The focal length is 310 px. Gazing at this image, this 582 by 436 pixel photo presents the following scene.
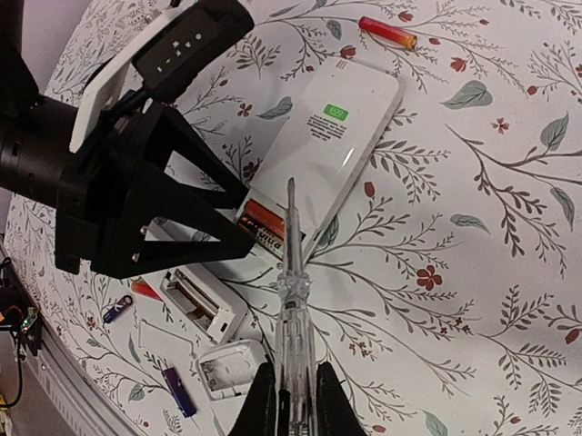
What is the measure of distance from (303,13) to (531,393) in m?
0.315

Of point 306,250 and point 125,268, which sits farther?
point 306,250

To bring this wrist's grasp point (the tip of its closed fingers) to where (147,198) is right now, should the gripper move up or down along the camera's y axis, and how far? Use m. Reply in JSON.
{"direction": "up", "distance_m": 0.060}

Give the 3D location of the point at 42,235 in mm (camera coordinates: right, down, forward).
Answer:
(-353, 27, 339)

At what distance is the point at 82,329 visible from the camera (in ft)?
0.906

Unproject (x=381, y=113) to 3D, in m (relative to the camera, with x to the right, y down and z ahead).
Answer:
(0.051, -0.059, 0.166)

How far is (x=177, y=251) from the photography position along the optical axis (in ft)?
0.523

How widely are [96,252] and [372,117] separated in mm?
162

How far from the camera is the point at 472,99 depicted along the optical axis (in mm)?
161

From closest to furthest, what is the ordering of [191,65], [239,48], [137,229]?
[191,65] < [137,229] < [239,48]

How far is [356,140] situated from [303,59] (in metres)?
0.088

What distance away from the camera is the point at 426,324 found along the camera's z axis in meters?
0.157

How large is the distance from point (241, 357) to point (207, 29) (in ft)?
0.628

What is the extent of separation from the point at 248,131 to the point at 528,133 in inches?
7.46

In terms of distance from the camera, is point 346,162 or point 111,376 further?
point 111,376

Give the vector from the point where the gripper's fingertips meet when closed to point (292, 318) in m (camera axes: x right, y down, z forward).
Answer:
(-0.001, -0.020, 0.002)

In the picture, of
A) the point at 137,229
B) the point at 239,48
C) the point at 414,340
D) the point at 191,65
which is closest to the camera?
the point at 191,65

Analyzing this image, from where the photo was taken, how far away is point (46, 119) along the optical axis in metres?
0.115

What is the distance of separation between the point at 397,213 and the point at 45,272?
434 millimetres

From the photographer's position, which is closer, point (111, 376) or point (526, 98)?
point (526, 98)

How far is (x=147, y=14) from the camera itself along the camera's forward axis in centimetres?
31.0

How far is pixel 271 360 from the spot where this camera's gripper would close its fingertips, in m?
0.105

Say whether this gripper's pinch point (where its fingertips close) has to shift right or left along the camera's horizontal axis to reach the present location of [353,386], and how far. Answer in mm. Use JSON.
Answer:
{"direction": "right", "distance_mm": 36}

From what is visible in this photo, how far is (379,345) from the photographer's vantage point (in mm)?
166

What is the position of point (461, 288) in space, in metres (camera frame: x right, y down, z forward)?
(0.094, 0.040, 0.153)

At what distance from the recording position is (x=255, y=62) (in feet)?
0.745

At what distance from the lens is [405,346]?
0.160m
